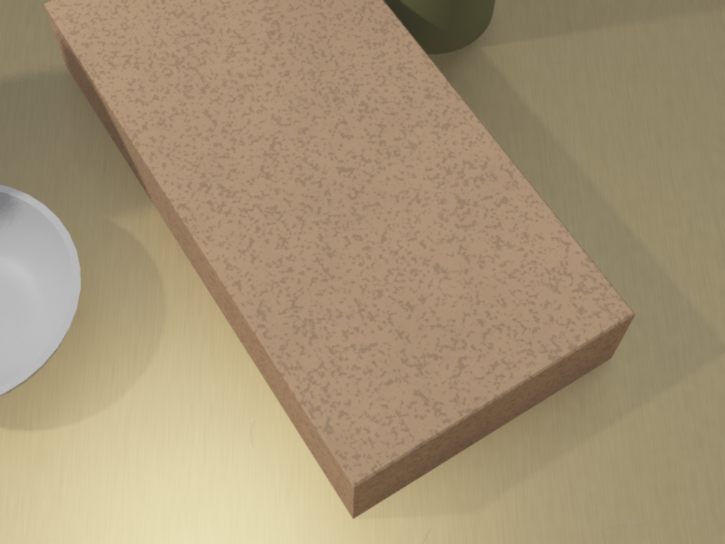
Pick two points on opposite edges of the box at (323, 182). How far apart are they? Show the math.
Physical size: about 12.6 cm
Edge pixels: (193, 266), (460, 96)
Size in pixels = sqrt((460 - 193)^2 + (266 - 96)^2) = 317 px
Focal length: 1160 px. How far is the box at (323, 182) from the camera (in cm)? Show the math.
Depth = focal length * physical size / size in pixels = 1160 * 12.6 / 317 = 46.1 cm
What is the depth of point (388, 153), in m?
0.454
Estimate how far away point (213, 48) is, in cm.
47.5
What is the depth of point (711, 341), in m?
0.469
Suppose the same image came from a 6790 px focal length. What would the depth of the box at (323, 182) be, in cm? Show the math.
Depth = focal length * physical size / size in pixels = 6790 * 12.6 / 317 = 269.9 cm
